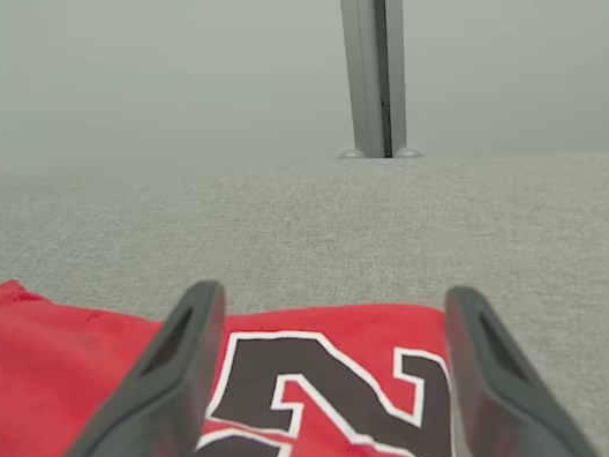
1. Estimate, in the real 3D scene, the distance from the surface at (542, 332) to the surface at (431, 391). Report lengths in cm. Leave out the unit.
7.6
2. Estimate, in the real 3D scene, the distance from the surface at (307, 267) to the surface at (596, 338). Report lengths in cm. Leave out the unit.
13.2
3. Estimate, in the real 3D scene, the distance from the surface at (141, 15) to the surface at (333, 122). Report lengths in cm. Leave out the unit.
25.3
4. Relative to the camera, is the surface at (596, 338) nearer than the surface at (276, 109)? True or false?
true
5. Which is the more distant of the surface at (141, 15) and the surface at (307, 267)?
surface at (141, 15)
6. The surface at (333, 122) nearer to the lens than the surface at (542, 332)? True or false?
false
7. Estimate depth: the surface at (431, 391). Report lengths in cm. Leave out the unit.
16.2
